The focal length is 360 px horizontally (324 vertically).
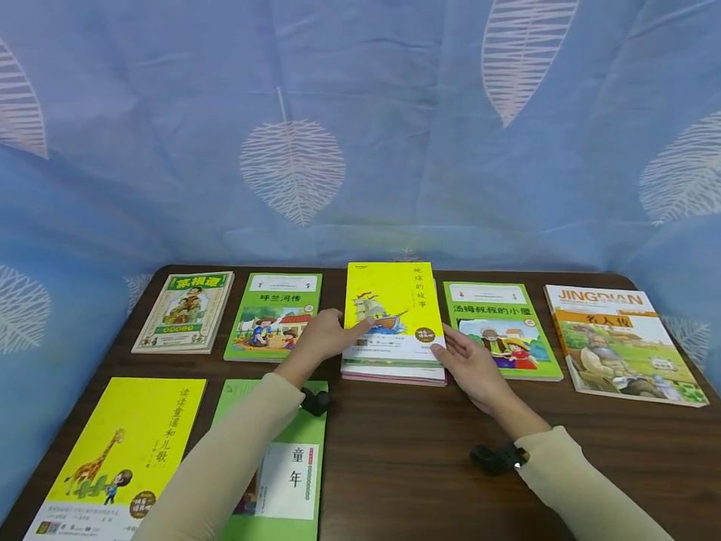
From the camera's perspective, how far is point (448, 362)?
54.5 cm

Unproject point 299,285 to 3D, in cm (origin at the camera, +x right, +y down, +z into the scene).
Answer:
(-12.4, 3.3, 72.3)

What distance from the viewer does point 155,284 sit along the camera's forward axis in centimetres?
72.8

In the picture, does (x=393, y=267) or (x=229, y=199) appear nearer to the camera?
(x=229, y=199)

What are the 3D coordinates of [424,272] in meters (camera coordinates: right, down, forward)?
(0.123, 0.005, 0.714)

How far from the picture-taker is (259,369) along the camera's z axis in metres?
0.584

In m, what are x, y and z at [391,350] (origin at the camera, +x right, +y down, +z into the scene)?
(0.049, 0.144, 0.585)

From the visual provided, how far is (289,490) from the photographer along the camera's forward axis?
0.451 metres

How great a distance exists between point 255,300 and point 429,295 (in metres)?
0.334

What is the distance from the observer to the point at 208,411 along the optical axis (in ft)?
1.753

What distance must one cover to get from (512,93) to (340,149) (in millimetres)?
234

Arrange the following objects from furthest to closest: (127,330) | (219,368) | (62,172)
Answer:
(127,330) → (219,368) → (62,172)

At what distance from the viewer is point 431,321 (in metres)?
0.623

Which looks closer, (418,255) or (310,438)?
(310,438)

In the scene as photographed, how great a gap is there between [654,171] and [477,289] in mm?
332

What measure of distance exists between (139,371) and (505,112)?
2.309 feet

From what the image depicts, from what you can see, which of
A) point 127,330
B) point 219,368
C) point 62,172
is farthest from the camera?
point 127,330

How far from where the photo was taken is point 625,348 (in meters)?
0.637

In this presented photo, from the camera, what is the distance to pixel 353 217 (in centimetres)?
66.3

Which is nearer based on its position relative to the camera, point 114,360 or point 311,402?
point 311,402

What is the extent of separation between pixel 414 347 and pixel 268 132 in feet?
1.395

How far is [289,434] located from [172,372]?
239 millimetres

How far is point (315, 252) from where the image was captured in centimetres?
74.8
